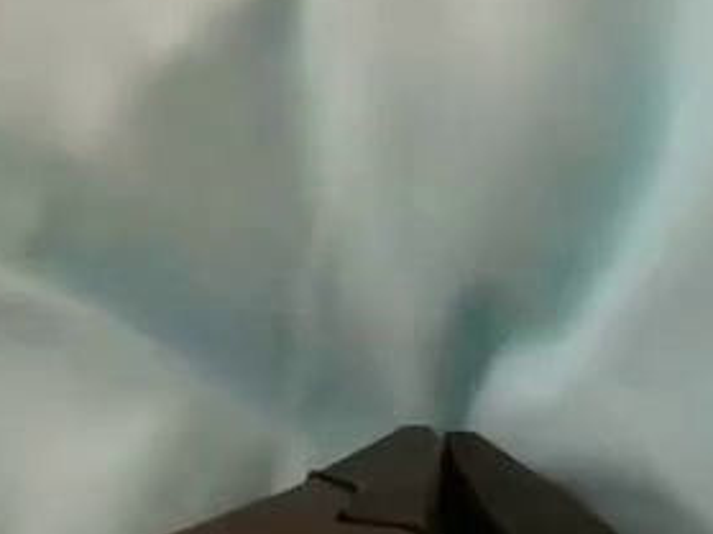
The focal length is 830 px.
Prompt: Is the point at <494, 450> nearer to the camera than the point at <320, 374>, or the other way round?
Response: point at <494, 450>

Prompt: Which is closest to the camera between the point at <305, 530> and the point at <665, 49>?
Response: point at <305, 530>

Prompt: Range to the point at <412, 430>? Give it in metres.
Response: 0.105

Prompt: What's the depth to the point at <635, 195>? Give it in metres.
Response: 0.113

Prompt: How far are the point at <412, 430> and the point at <320, 374> from each other? Give it in metres.
Response: 0.020

Prompt: In this picture, how far from the camera is the point at <622, 330>? Give it in metres.
Response: 0.110

